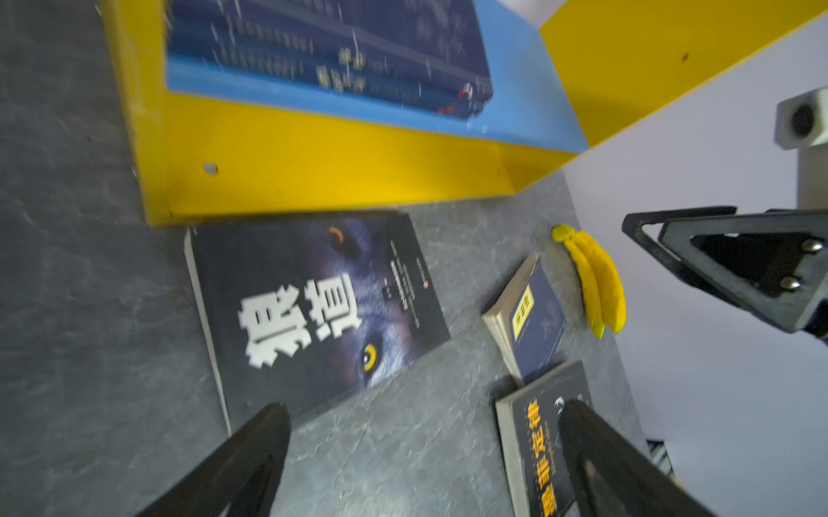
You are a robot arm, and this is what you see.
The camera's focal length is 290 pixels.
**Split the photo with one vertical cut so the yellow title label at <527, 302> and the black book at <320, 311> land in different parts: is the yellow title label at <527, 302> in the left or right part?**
right

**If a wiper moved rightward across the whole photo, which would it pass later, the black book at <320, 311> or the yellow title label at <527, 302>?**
the yellow title label

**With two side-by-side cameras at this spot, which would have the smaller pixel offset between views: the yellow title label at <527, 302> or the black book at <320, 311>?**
the yellow title label

